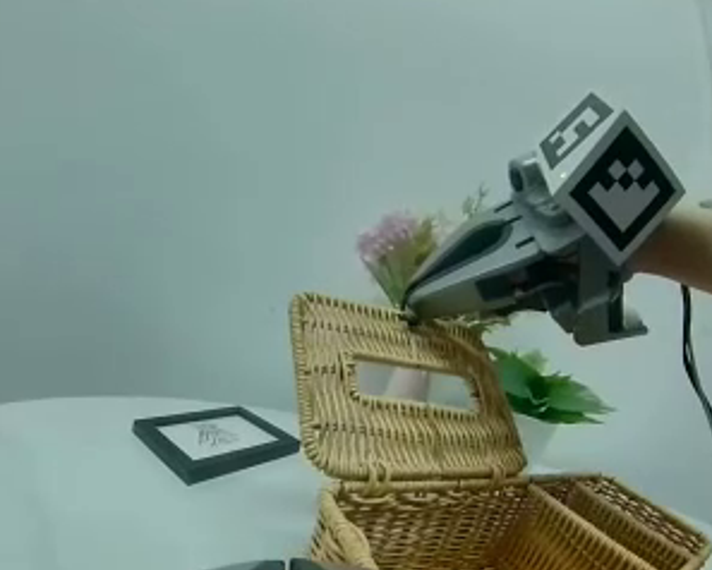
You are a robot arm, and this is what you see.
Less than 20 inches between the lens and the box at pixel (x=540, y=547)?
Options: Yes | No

Yes

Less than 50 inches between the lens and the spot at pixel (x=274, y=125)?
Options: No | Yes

Yes

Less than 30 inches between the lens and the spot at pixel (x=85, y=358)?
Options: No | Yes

Yes

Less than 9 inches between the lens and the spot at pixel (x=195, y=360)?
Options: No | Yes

No

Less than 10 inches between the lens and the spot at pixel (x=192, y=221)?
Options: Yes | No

No

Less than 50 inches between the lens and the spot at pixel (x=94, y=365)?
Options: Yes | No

Yes

